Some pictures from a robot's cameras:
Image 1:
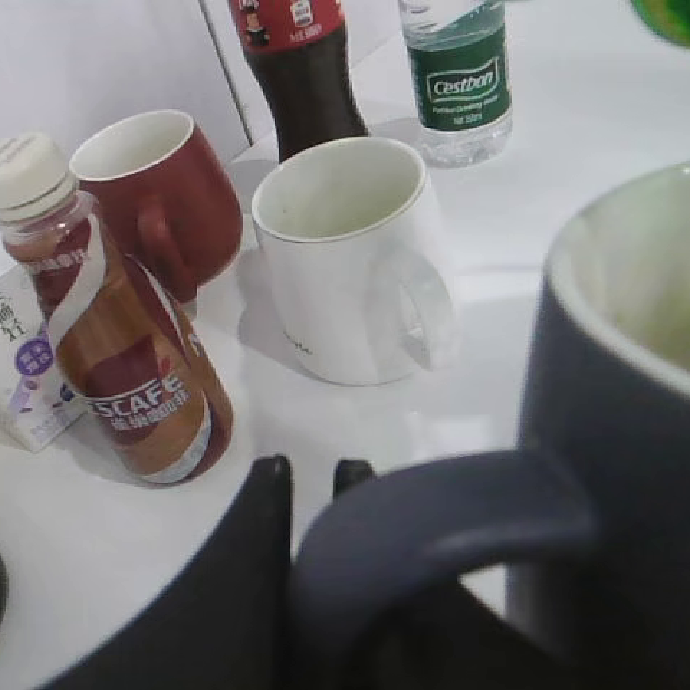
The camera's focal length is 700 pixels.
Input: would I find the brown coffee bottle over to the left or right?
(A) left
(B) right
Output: (A) left
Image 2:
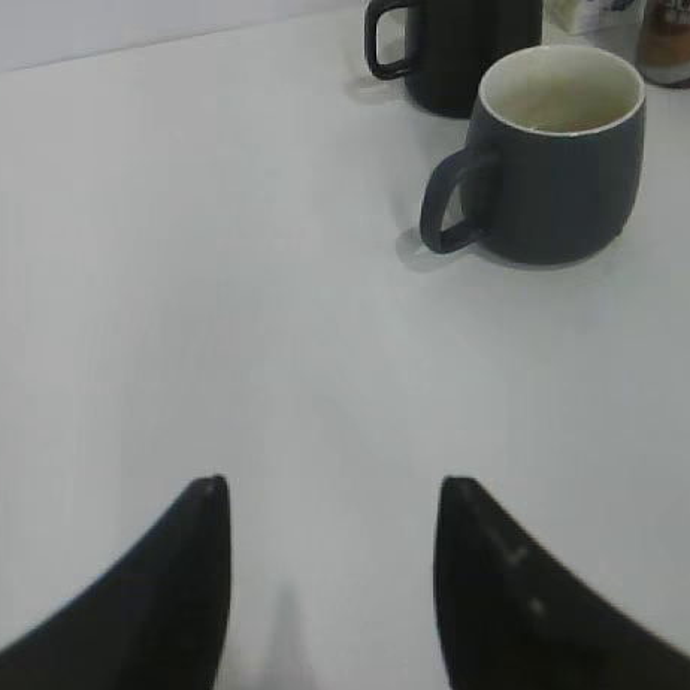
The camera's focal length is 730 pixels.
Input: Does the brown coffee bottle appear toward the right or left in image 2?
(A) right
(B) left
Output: (A) right
